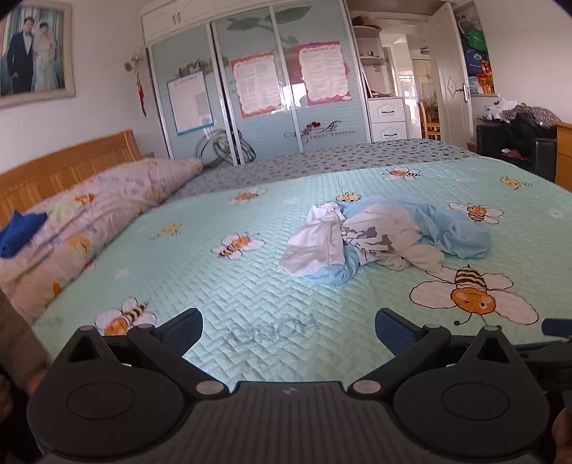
Q: Report the point-to-point distance between the spot at 233,168 and the spot at 207,152. (in centimeters) Digits only.
A: 112.9
Q: I'm trying to tell which is farther from the camera, the spot at 213,216 or the spot at 348,338.
A: spot at 213,216
Q: Please report the distance between the lens and the spot at 89,276. (in centimeters) Digits only.
A: 63.9
Q: Please compute the straight-line distance between the spot at 271,323 and the spot at 279,353. (in centimeters) Digits only.
A: 6.1
